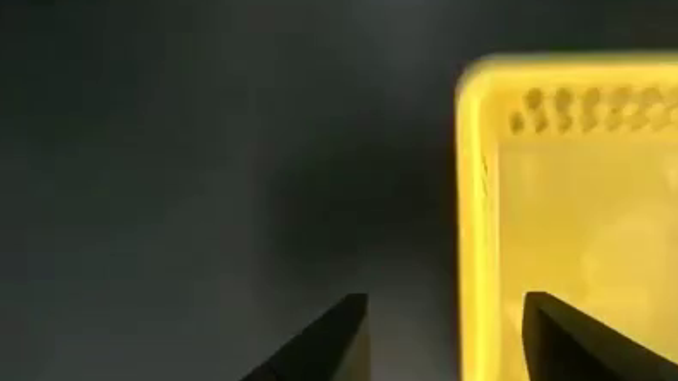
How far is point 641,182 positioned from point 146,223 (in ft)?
0.517

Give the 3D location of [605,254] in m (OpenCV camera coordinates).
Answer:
(0.084, 0.020, 0.168)

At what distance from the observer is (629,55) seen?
0.167 meters

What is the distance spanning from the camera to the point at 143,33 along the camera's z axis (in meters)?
0.187

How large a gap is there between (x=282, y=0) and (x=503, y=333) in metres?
0.125

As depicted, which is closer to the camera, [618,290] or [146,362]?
[618,290]

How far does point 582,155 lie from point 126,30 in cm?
14.8

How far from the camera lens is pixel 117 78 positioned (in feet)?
0.618

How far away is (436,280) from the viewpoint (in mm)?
176

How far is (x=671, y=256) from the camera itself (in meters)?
0.165

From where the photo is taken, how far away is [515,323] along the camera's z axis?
0.172m

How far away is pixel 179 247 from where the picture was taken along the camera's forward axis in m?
0.187

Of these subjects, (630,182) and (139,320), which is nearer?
(630,182)

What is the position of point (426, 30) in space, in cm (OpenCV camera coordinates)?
(2.8, -4.9, 17.5)

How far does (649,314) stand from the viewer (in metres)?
0.166

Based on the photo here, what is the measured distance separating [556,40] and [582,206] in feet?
0.171

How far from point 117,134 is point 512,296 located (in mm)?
135

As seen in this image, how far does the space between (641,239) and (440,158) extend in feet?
0.225

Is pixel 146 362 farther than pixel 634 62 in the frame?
Yes

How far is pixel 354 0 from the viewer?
7.00 inches

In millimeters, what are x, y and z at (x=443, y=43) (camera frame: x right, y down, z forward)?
(33, -45, 175)
